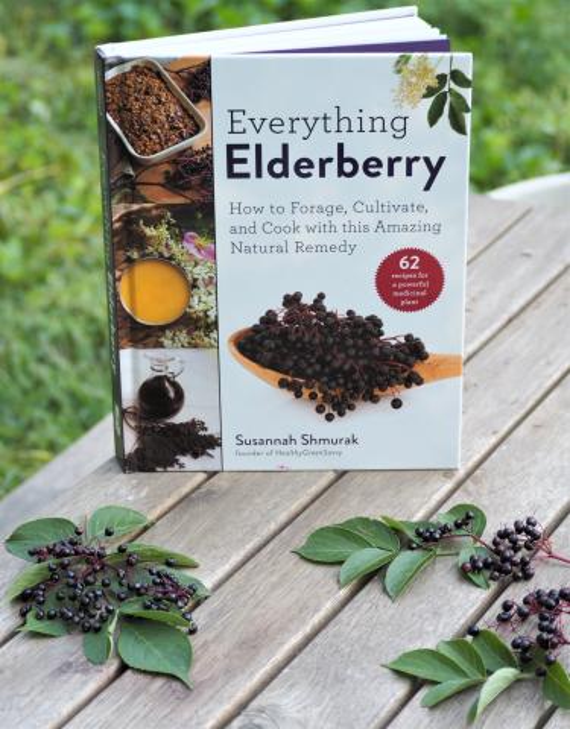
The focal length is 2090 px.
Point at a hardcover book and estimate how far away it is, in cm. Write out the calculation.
Location: (288, 245)
Edge pixels: (278, 468), (297, 22)
Size in the image = sqrt((297 - 278)^2 + (468 - 22)^2) = 446 px
Physical size ≈ 23.8 cm
Depth = focal length * physical size / size in the image = 2090 * 23.8 / 446 = 111.5 cm
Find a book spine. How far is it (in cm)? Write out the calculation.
Location: (110, 260)
Edge pixels: (98, 53), (122, 467)
Size in the image = sqrt((122 - 98)^2 + (467 - 53)^2) = 415 px
Physical size ≈ 21.8 cm
Depth = focal length * physical size / size in the image = 2090 * 21.8 / 415 = 109.8 cm
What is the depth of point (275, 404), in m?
1.14
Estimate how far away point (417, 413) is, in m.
1.15
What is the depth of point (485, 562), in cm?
107.0
